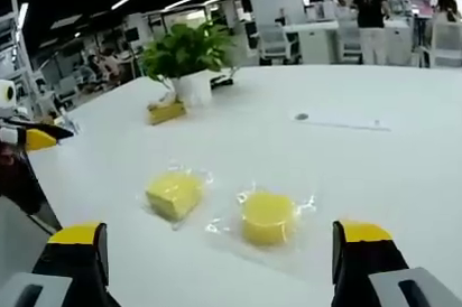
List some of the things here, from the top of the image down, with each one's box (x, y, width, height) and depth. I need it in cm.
- office chair: [338, 19, 24, 44]; 269.7 cm
- green potted plant: [142, 21, 90, 85]; 78.1 cm
- office chair: [258, 24, 41, 41]; 343.7 cm
- yellow box: [148, 102, 38, 23]; 83.2 cm
- yellow square sponge: [146, 171, 57, 50]; 39.0 cm
- yellow round sponge: [242, 192, 53, 53]; 30.0 cm

